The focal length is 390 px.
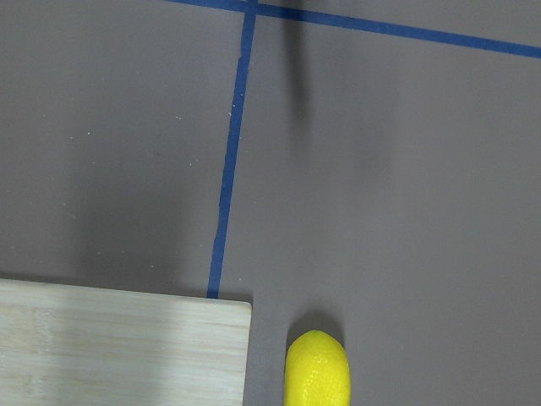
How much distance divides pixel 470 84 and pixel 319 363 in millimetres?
278

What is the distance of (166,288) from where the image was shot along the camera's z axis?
343 millimetres

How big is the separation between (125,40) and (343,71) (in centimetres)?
19.3

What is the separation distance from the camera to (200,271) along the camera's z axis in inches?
13.57

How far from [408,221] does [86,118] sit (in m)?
0.298

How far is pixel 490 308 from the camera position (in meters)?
0.357

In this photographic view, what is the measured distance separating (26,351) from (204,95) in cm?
26.3

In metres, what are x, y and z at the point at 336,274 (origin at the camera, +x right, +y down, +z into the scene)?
(0.059, 0.065, 0.350)

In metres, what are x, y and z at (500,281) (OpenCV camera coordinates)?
(0.210, 0.073, 0.358)

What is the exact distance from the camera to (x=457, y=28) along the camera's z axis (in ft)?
1.160

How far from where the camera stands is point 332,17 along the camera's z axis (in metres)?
0.347

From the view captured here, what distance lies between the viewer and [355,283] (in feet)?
1.152

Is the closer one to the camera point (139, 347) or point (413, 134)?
point (139, 347)

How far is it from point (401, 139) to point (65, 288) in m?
0.318

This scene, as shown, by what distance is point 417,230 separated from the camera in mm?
353

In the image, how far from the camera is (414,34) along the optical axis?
351 mm

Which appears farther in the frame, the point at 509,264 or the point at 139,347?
the point at 509,264

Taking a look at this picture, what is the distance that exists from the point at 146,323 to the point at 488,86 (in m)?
0.368

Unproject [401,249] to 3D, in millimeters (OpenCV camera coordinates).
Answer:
(117, 44, 353)

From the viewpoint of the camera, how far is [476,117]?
35.5 centimetres

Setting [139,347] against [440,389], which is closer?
[139,347]
